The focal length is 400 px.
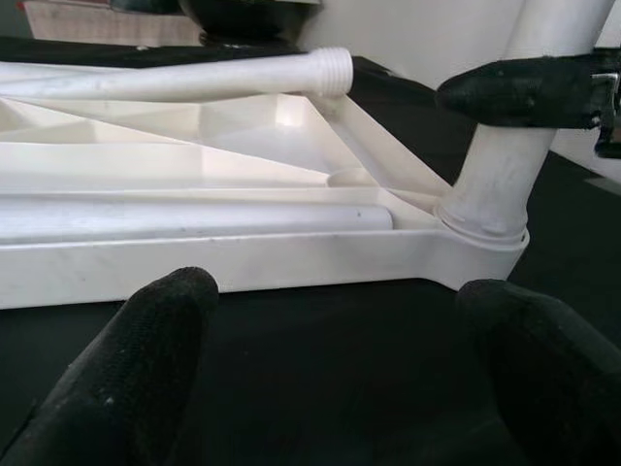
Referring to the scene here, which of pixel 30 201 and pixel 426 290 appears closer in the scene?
pixel 30 201

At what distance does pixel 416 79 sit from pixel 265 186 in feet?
1.941

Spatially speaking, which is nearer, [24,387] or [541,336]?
[541,336]

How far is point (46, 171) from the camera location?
0.789ft

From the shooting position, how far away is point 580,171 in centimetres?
44.2

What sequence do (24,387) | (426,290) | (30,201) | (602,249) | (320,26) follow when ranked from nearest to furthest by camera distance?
(24,387) < (30,201) < (426,290) < (602,249) < (320,26)

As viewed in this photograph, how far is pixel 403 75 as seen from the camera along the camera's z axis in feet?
2.537

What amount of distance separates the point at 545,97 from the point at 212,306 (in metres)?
0.161

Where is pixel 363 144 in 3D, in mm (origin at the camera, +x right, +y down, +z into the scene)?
(49, -89, 383)

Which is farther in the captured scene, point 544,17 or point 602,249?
point 602,249

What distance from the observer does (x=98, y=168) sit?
0.252 m

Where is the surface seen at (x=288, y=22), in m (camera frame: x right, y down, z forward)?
(-0.064, -0.559, 1.030)

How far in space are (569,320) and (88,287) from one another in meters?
0.201

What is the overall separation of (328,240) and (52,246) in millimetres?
132

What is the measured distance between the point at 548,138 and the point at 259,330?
16.7 cm

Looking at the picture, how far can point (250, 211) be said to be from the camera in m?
0.221

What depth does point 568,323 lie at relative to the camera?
0.225 feet

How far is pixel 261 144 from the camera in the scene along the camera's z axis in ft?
1.240

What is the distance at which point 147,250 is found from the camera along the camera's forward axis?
19.3 cm

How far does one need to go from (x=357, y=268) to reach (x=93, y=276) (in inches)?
5.39

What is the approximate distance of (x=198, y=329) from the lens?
85mm

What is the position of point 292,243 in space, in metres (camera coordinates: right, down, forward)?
(-0.011, 0.004, 0.207)

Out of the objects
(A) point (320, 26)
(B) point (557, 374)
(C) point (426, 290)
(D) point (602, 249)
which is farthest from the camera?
(A) point (320, 26)
